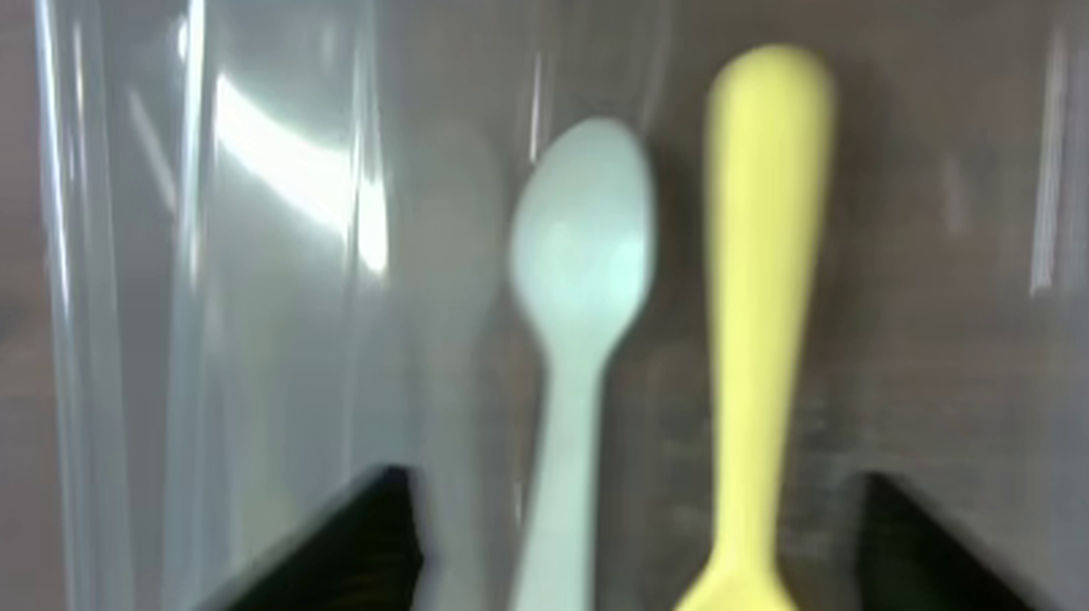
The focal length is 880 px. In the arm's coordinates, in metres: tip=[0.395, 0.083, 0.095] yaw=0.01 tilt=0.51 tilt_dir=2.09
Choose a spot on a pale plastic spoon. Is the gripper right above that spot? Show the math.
Pale plastic spoon: at (585, 213)
Spot straight below the gripper: (755, 361)
Offset right in the picture ≈ -0.039 m
Offset up in the picture ≈ 0.030 m
Picture right, in the arm's axes = (cos(yaw), sin(yaw)) = (cos(0.01), sin(0.01)) = (1.000, 0.010)
Picture up, in the arm's axes = (-sin(yaw), cos(yaw)) = (-0.010, 1.000)
Move = offset right × picture right + offset up × picture up = -0.039 × (1.000, 0.010) + 0.030 × (-0.010, 1.000) = (-0.039, 0.030) m
Goal = tip + move = (0.395, 0.083) + (-0.039, 0.030) = (0.356, 0.113) m
Distance to move = √((-0.039)² + 0.030²) = 0.049 m
Lined up (within 0.02 m)? 0.049 ≥ 0.02, so no
